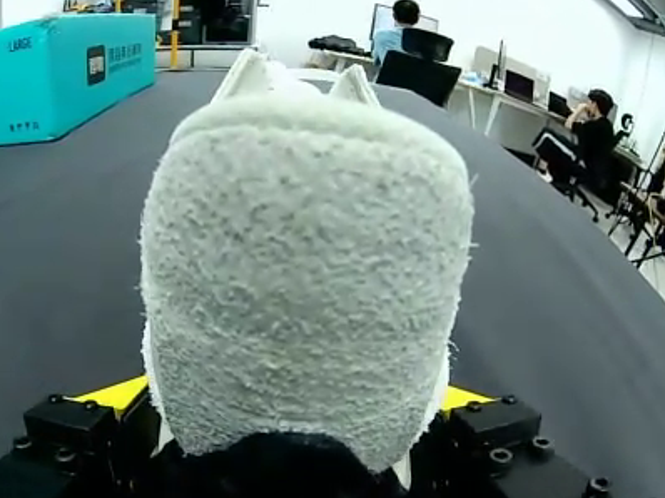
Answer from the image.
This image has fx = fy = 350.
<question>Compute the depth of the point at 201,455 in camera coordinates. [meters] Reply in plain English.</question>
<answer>Looking through the camera, the point at 201,455 is about 0.062 m away.</answer>
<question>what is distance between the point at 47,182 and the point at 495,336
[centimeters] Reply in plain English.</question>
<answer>Taking depth into account, the point at 47,182 and the point at 495,336 are 36.2 cm apart.</answer>
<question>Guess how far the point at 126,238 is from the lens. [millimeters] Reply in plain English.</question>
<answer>The distance between the lens and the point at 126,238 is 193 mm.</answer>
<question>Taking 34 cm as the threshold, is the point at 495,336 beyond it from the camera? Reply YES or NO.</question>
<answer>NO</answer>
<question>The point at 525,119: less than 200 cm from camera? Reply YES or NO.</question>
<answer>NO</answer>
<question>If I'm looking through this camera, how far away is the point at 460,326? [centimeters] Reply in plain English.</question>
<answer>Relative to the camera, the point at 460,326 sits at a depth of 18.3 cm.</answer>
